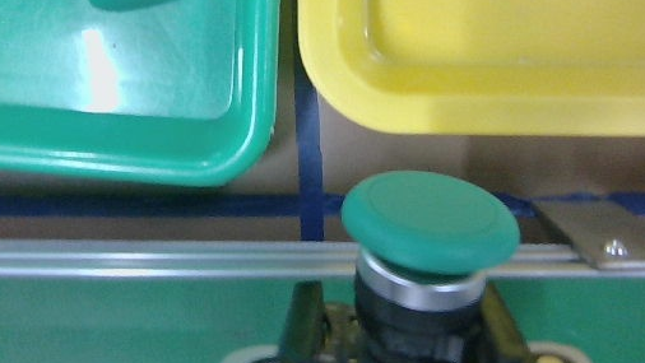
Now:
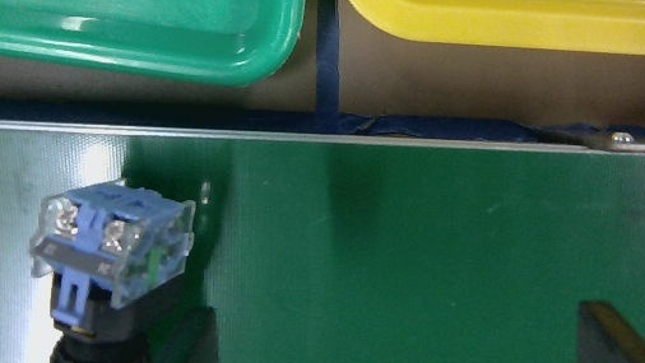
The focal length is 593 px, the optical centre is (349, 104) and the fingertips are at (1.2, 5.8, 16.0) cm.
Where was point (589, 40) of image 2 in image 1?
[585, 124]
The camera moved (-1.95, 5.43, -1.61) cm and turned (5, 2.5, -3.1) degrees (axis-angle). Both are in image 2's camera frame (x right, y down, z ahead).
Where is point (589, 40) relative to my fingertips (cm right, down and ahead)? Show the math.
Match in image 1: (585, 124)
Lens distortion: small
Corrected for the turn = (585, 124) rotated by (-5, -2.5, 3.1) degrees = (554, 187)
Parallax in y = 187 - 40 = 147 px
Pixels from centre = 187 - 104 = 83 px
Depth = (focal length * move down - pixels from centre * move ahead) / parallax = (593 * 5.43 - 83 * (-1.61)) / 147 = (3219.99 - (-133.63)) / 147 = 3353.62 / 147 = 22.8 cm
Right of the camera = (x - centre x) * depth / focal length = (589 - 349) * 22.8 / 593 = 9.2 cm
Down from the camera = (y - centre y) * depth / focal length = (40 - 104) * 22.8 / 593 = -2.5 cm
From the fingertips = (right, down, depth) - fingertips = (9.2, -2.5, 22.8) - (1.2, 5.8, 16.0) = (8.0, -8.3, 6.8) cm
Between the fingers? no
